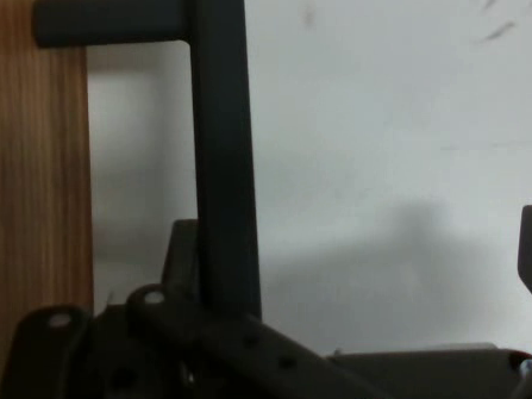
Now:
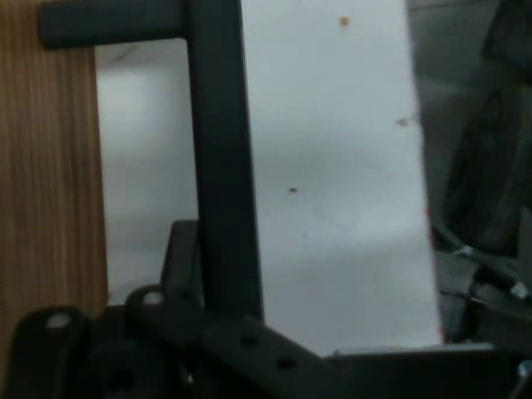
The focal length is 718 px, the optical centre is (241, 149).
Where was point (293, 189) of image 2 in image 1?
out of view
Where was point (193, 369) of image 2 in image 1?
on the gripper
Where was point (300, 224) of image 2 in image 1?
out of view
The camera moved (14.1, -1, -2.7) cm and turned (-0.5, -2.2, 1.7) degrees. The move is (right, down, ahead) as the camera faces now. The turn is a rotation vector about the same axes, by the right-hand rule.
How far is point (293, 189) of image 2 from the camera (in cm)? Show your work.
Match in image 1: out of view, so can't triangulate
Estimated depth: about 25.1 cm
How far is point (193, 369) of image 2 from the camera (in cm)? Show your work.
Match in image 1: it moves with the camera, so can't triangulate
Estimated depth: about 11.9 cm
